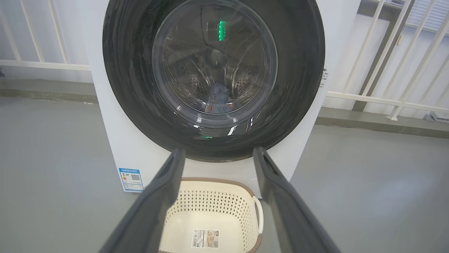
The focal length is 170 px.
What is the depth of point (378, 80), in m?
1.16
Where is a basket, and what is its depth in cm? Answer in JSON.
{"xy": [211, 225], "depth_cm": 52.5}
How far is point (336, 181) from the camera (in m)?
0.74
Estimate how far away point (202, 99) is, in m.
0.46
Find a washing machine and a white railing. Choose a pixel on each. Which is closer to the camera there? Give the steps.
Washing machine: at (212, 69), depth ≈ 42.0 cm
White railing: at (81, 67), depth ≈ 101.2 cm
Depths: 42.0 < 101.2
Closer to the camera: washing machine
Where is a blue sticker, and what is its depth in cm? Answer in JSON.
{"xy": [130, 175], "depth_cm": 53.8}
